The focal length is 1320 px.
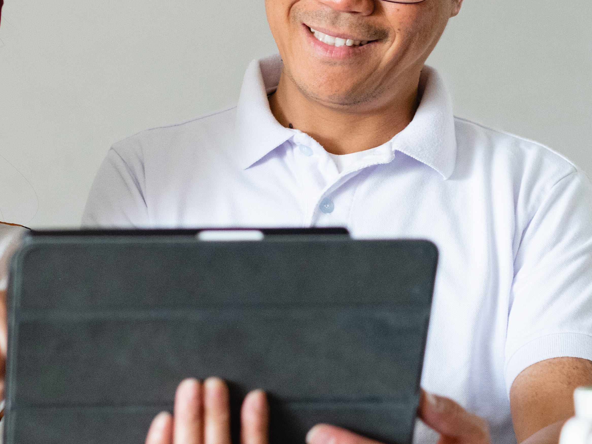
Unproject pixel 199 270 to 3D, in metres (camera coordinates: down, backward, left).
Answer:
(0.03, -0.84, 0.06)

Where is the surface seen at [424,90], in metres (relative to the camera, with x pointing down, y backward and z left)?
(-0.19, -1.89, -0.18)

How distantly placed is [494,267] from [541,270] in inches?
2.4

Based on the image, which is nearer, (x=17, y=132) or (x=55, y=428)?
(x=55, y=428)

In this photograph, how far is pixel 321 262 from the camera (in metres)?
0.86

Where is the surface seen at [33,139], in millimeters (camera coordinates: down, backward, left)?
(-199, -3138, 635)

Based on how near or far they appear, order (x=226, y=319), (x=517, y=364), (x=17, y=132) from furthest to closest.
(x=17, y=132)
(x=517, y=364)
(x=226, y=319)

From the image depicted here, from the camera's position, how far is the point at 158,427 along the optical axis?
0.91 m

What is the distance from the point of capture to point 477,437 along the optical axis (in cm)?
113

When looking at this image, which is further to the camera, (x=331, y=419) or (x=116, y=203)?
(x=116, y=203)

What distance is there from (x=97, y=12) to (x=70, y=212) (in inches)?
19.6

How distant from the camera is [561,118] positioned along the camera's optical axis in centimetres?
386

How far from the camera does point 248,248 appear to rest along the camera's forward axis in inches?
33.1

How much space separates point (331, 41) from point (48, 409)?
0.94m

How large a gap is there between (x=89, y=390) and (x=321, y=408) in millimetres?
167

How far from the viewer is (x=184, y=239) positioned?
821mm

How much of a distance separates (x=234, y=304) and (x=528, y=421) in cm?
80

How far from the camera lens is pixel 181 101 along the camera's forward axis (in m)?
3.32

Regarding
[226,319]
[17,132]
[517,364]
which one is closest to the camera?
[226,319]

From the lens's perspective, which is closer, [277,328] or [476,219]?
[277,328]

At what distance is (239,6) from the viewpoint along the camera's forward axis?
3.37 metres

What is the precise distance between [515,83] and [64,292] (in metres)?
3.10

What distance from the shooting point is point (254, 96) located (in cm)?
184
